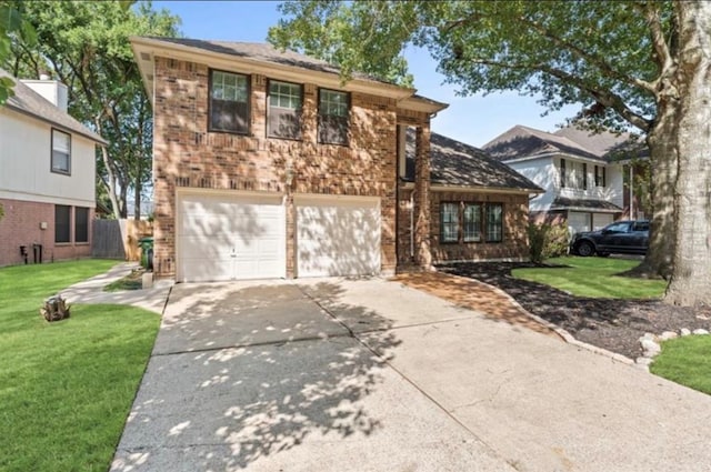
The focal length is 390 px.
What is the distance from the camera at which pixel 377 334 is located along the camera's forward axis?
222 inches

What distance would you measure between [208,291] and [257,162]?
11.0ft

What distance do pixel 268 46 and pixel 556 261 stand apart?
44.4 feet

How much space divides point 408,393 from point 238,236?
685 centimetres

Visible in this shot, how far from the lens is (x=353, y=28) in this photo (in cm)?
902

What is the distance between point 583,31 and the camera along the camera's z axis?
1141 centimetres

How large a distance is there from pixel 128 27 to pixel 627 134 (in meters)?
30.7

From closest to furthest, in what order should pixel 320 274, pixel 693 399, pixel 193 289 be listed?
pixel 693 399 < pixel 193 289 < pixel 320 274

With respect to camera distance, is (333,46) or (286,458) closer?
(286,458)

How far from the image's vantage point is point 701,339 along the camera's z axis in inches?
212

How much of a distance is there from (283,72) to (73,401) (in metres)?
8.35

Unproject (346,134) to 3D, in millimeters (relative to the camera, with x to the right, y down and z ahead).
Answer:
(-259, -2775, 10711)

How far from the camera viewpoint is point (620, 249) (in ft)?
58.6

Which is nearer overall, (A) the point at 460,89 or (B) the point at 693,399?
(B) the point at 693,399

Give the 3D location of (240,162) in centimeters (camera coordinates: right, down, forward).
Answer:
(-278, -177, 945)

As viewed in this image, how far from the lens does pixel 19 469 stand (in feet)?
8.39

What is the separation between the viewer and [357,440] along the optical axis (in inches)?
120

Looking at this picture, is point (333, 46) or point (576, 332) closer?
point (576, 332)

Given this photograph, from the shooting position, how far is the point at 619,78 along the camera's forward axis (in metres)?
11.4

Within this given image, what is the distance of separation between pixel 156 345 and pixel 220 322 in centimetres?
119

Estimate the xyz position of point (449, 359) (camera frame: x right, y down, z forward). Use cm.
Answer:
(115, 151, 477)

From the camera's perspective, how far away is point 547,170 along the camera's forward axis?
2147 cm

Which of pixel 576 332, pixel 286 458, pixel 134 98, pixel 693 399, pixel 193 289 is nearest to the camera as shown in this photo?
pixel 286 458
